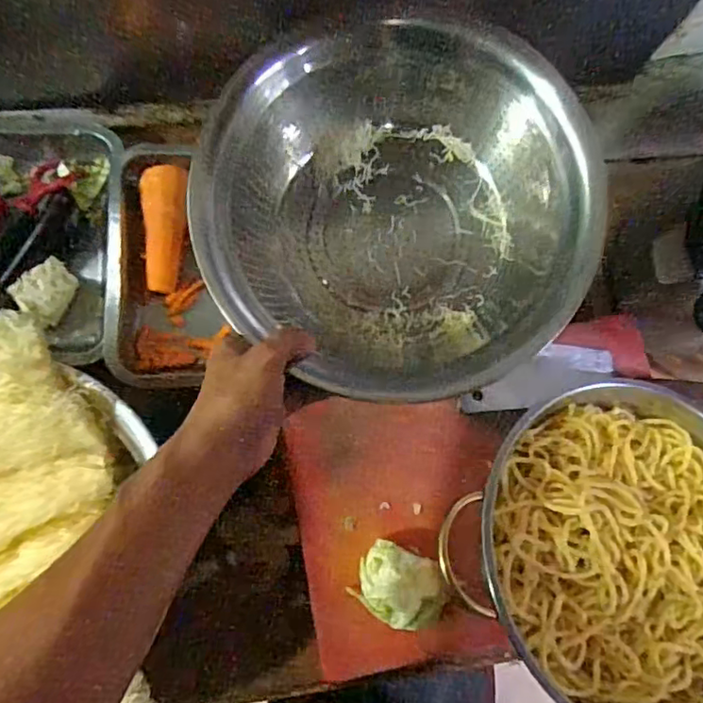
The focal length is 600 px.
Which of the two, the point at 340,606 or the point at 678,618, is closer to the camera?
the point at 678,618

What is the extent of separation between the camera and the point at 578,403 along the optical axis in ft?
1.851

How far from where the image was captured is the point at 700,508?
1.833 ft

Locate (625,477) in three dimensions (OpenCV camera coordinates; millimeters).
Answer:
(253, 116, 551)

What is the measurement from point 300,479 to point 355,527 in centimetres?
7.4

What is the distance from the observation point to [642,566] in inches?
19.67

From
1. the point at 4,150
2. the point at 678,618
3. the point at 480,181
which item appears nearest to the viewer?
the point at 678,618

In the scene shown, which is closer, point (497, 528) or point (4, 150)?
point (497, 528)

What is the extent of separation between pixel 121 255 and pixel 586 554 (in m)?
0.526

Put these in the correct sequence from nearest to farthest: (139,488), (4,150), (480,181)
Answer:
1. (139,488)
2. (480,181)
3. (4,150)

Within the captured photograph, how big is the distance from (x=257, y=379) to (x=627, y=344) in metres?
0.472

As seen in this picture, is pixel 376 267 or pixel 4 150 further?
pixel 4 150

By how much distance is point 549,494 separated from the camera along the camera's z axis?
535mm

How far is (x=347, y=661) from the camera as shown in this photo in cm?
58.0

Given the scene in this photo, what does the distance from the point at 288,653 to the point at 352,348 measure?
0.298m

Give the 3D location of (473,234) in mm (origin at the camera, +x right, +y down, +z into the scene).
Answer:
(117, -112, 569)

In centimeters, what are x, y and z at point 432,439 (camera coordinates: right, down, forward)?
(8.4, 9.1, 61.8)

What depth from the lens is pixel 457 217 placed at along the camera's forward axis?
1.877 ft

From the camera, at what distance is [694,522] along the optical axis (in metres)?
0.537

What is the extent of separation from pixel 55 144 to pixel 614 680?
2.456 ft

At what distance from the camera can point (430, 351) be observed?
0.555 meters

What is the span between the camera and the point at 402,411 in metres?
0.614

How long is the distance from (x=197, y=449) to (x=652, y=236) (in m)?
0.546
